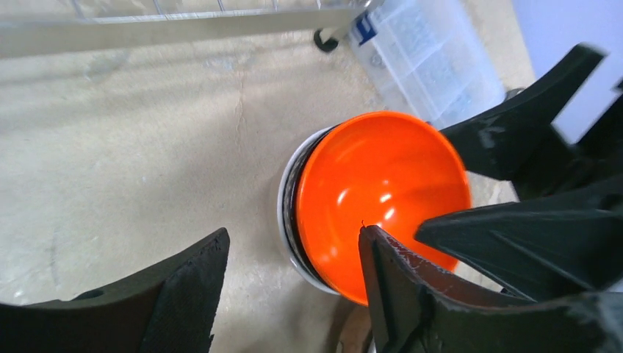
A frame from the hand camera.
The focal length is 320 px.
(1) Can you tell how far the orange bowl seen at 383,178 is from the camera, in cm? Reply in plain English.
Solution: Maybe 21.0 centimetres.
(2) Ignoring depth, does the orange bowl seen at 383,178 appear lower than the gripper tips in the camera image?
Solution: No.
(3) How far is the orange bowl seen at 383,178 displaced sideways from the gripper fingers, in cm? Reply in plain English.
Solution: 5.3 centimetres to the right, roughly.
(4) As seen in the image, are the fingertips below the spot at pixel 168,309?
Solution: No.
